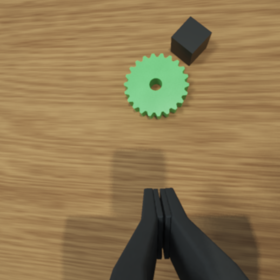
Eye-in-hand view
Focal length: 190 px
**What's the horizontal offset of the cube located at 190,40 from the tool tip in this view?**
Right by 3.5cm.

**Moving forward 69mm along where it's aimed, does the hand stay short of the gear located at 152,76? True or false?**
True.

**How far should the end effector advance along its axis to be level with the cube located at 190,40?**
9.9cm.

